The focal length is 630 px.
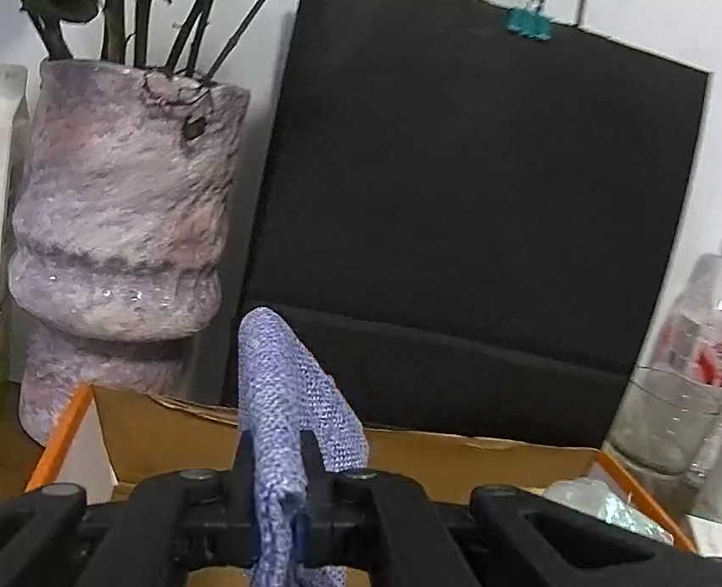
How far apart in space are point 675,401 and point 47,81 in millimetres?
529

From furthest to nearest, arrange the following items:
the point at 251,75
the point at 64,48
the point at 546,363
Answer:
1. the point at 251,75
2. the point at 546,363
3. the point at 64,48

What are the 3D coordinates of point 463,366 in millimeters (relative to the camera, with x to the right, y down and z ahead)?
(63, 44, 383)

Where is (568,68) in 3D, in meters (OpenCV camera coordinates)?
(0.128, -0.133, 0.350)

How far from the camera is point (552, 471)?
395 mm

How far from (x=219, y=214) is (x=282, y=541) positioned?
281 millimetres

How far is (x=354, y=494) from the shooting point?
4.20 inches

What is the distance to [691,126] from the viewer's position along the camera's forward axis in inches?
13.69

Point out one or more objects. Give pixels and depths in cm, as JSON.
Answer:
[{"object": "lavender knitted cloth", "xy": [292, 400], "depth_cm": 13.7}]

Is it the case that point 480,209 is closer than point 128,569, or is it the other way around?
point 128,569

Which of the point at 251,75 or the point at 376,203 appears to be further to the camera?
the point at 251,75

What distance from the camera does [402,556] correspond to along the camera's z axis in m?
0.08

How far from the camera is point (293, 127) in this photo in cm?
33.1

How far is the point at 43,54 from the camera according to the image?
0.40m

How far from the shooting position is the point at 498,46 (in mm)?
345

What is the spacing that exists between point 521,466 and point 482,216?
16.0 cm

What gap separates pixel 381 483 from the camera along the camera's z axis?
0.350 feet

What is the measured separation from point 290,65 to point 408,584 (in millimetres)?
308
